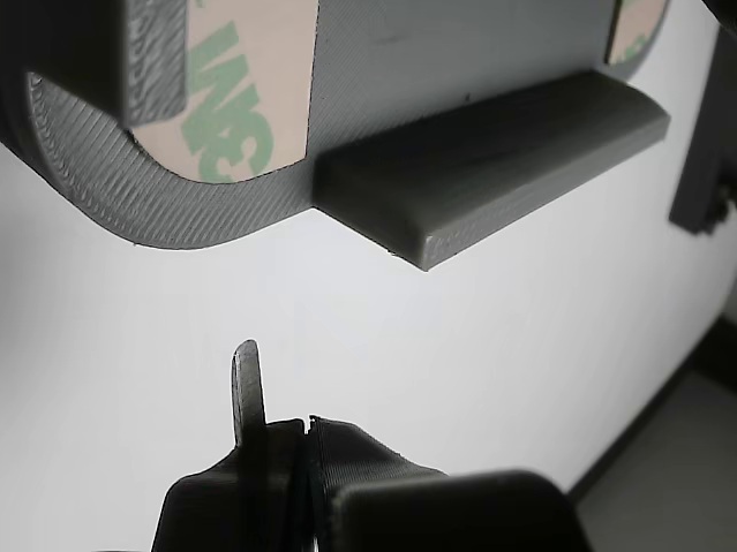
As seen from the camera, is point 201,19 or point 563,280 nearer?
point 201,19

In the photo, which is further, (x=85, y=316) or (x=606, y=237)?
(x=606, y=237)

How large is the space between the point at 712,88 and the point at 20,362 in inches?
15.98

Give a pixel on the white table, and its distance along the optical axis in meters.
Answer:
(346,311), 0.226 meters

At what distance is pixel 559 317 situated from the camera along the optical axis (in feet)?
1.255

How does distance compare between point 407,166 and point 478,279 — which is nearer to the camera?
point 407,166

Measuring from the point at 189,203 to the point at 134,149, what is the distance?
1.3cm

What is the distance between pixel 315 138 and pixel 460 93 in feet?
0.113

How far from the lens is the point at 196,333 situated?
18.1cm

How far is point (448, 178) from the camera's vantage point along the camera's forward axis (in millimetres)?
113

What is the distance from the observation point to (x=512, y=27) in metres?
0.135

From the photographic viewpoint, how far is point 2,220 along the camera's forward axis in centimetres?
12.6

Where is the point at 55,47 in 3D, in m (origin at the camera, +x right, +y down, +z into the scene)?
(-0.028, -0.020, 0.062)

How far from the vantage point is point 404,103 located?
121mm

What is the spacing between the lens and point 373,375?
0.843 ft

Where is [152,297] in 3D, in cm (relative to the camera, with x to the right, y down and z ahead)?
(-4.6, 0.5, 16.5)

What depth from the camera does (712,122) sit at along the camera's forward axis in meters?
0.424

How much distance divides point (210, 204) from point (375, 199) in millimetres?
22
